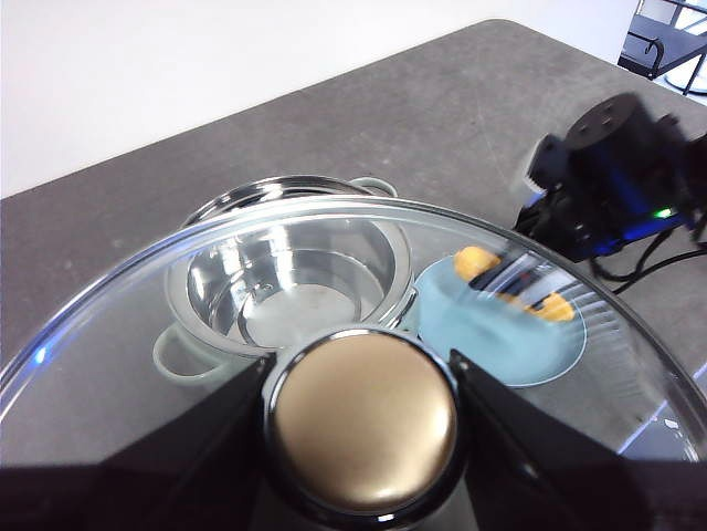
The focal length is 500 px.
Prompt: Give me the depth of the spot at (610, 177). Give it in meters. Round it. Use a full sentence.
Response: The depth of the spot at (610, 177) is 0.37 meters.

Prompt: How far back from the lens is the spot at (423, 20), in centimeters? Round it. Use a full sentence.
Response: The camera is separated from the spot at (423, 20) by 104 centimeters.

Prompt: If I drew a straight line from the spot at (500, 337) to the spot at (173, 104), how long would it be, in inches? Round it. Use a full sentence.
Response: The real-world distance between the spot at (500, 337) and the spot at (173, 104) is approximately 26 inches.

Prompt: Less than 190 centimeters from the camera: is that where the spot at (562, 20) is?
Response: Yes.

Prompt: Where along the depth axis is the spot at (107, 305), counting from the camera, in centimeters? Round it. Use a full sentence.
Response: The depth of the spot at (107, 305) is 18 centimeters.

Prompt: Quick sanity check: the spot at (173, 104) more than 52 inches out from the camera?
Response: No.

